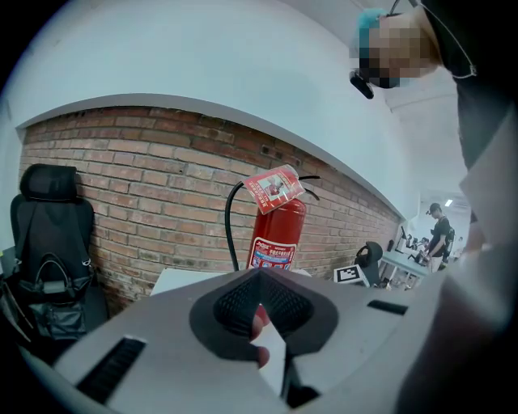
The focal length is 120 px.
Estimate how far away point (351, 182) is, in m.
0.817
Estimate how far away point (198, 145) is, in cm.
45.4
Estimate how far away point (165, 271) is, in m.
0.436
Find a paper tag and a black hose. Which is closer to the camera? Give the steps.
Paper tag: pixel (272, 188), depth ≈ 26.8 cm
Black hose: pixel (229, 200), depth ≈ 30.5 cm
Comparison: 26.8 < 30.5
Answer: paper tag
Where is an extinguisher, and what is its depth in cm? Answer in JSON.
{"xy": [278, 229], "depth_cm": 27.6}
